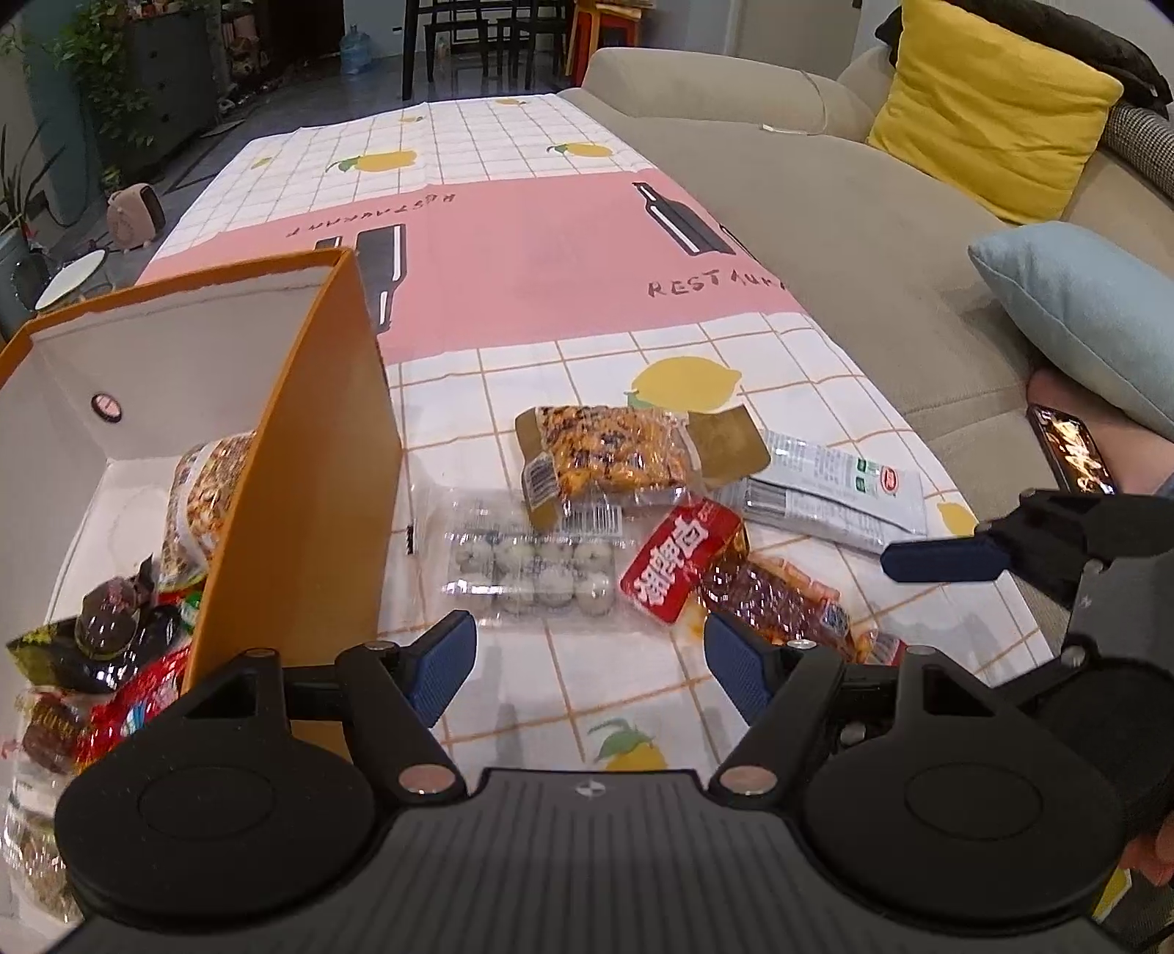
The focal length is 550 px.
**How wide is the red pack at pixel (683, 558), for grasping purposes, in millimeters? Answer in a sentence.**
The real-world width of the red pack at pixel (683, 558) is close to 28 millimeters.

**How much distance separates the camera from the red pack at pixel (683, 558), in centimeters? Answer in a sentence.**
The red pack at pixel (683, 558) appears at a camera distance of 22.4 centimeters.

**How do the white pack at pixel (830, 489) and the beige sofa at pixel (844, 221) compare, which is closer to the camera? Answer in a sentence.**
Of the white pack at pixel (830, 489) and the beige sofa at pixel (844, 221), the camera is closer to the white pack.

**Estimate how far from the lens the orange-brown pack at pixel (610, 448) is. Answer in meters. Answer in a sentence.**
The z-distance from the camera to the orange-brown pack at pixel (610, 448) is 0.235 meters.

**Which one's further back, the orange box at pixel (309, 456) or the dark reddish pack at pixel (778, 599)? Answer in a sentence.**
Between the dark reddish pack at pixel (778, 599) and the orange box at pixel (309, 456), the one that lies farther from the camera is the dark reddish pack.

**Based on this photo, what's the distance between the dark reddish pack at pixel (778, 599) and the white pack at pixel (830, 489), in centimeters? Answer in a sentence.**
The distance separating the dark reddish pack at pixel (778, 599) and the white pack at pixel (830, 489) is roughly 7.4 centimeters.

